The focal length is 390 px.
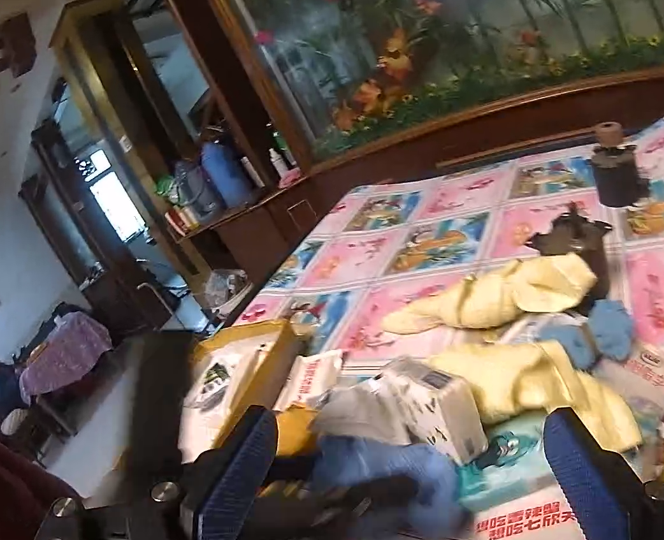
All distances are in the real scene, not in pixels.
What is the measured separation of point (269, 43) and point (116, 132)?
1216 millimetres

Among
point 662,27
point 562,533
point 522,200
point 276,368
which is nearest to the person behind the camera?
point 562,533

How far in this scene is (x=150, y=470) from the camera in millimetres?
136

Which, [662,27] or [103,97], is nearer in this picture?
[662,27]

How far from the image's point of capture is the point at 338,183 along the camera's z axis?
5.524 feet

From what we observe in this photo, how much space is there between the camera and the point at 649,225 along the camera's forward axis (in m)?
0.31

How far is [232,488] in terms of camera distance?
0.268 feet

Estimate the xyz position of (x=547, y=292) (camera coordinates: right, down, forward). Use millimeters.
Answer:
(162, 16, 265)

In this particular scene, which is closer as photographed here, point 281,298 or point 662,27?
point 281,298

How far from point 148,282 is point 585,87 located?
402.7 centimetres

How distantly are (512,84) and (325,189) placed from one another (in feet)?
2.98

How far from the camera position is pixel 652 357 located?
189 mm

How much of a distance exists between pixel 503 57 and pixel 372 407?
135.3cm

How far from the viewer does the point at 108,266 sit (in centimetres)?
357.7

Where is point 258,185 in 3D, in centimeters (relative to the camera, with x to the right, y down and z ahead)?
(-37.6, -42.2, 191.7)

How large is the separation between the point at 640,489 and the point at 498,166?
2.197 ft

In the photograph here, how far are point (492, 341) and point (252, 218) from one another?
64.57 inches

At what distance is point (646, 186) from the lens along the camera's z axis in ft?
1.12

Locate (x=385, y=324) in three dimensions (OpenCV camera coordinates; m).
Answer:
(0.055, 0.057, 0.400)

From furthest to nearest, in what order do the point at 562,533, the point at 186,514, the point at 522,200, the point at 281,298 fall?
the point at 281,298 → the point at 522,200 → the point at 562,533 → the point at 186,514

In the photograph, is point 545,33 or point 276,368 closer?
point 276,368

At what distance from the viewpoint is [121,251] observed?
365.8 centimetres

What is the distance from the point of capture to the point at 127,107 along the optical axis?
206.7 centimetres
